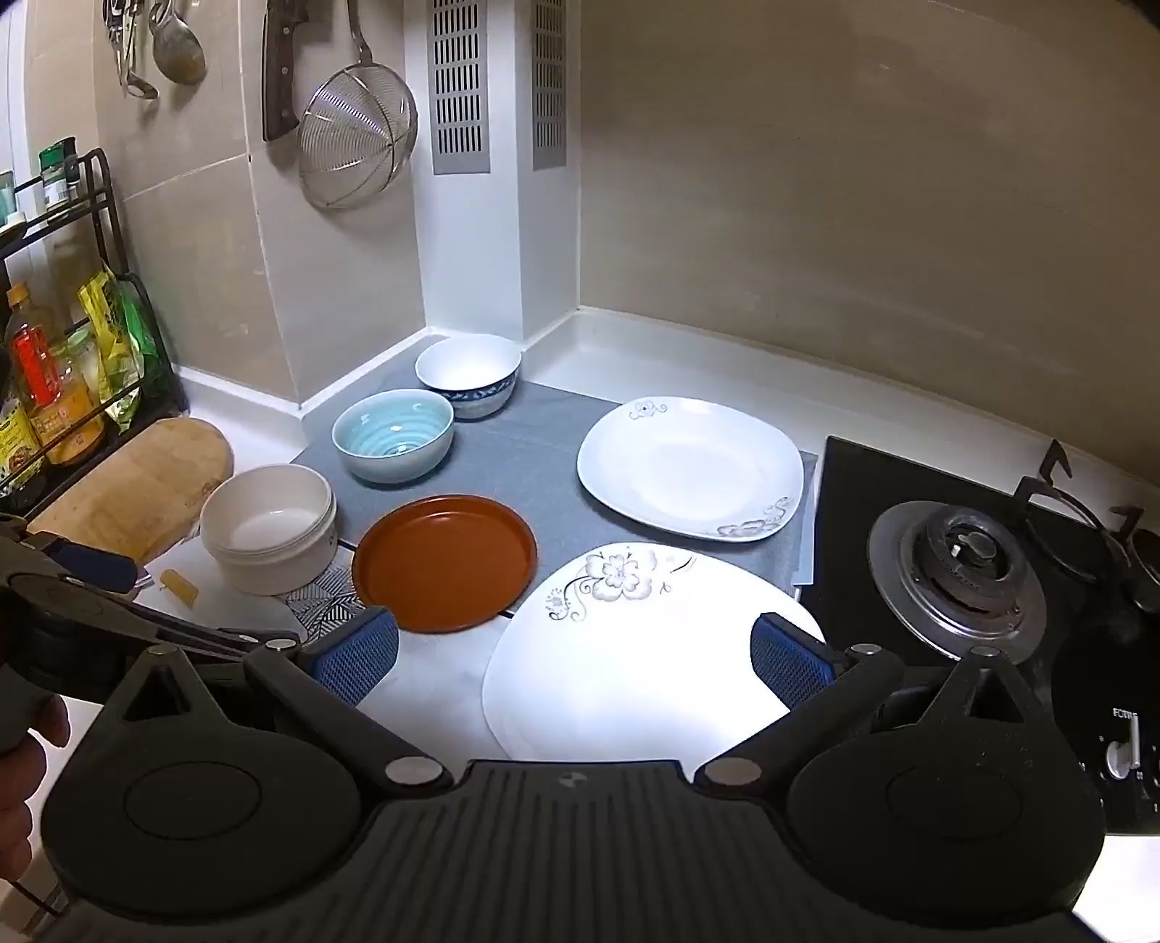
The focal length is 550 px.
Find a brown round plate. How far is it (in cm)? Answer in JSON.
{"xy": [449, 561], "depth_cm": 42.1}
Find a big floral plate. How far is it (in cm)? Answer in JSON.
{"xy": [674, 463], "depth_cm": 51.1}
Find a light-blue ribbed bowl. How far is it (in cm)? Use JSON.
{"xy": [392, 437], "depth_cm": 52.8}
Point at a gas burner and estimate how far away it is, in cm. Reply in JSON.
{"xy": [952, 571], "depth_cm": 35.7}
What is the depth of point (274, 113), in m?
0.33
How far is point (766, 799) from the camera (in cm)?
5.4
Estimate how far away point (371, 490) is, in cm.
48.2
